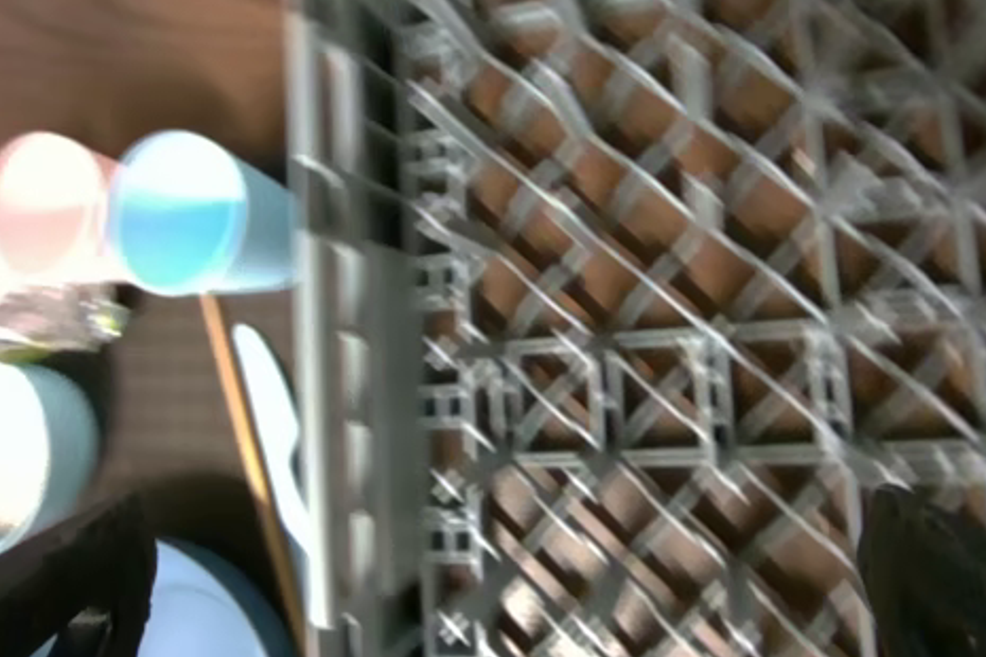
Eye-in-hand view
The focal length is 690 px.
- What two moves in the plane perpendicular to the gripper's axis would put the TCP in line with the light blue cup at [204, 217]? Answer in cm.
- Aligning the claw with the light blue cup at [204, 217] in the gripper's own frame takes 16.5 cm left and 4.3 cm down.
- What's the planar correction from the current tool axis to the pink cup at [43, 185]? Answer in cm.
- To center the pink cup at [43, 185] on the tool axis, the gripper moves 24.7 cm left and 2.5 cm down.
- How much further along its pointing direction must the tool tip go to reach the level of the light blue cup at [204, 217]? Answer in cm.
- 27.6 cm.
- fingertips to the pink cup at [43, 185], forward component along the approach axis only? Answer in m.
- Roughly 0.276 m.
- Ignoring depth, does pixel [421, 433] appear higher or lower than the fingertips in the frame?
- Pixel [421, 433] is higher in the frame.
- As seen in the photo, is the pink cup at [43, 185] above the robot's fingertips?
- Yes.
